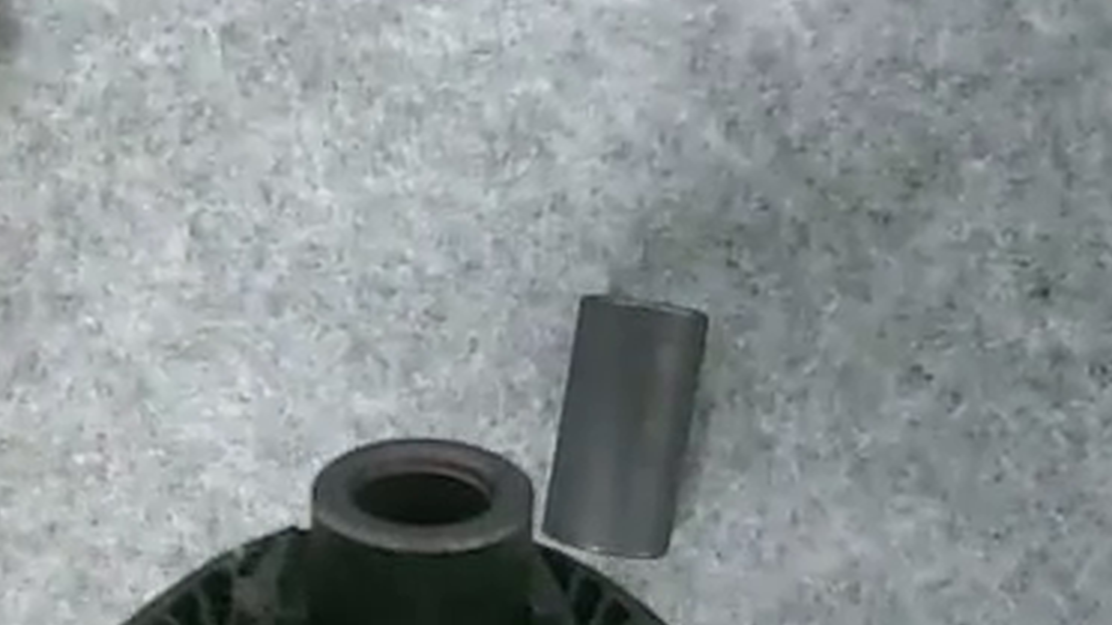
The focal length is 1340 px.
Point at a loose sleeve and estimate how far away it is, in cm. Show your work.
Pixel: (632, 423)
Opposite edges: (560, 416), (689, 438)
Span in pixels = sqrt((689 - 560)^2 + (438 - 416)^2) = 131 px
Actual span ≈ 1.8 cm
Depth = focal length * actual span / span in pixels = 1340 * 1.8 / 131 = 18.4 cm
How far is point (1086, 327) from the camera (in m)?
0.187
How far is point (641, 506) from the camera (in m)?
0.180
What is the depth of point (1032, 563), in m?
0.187
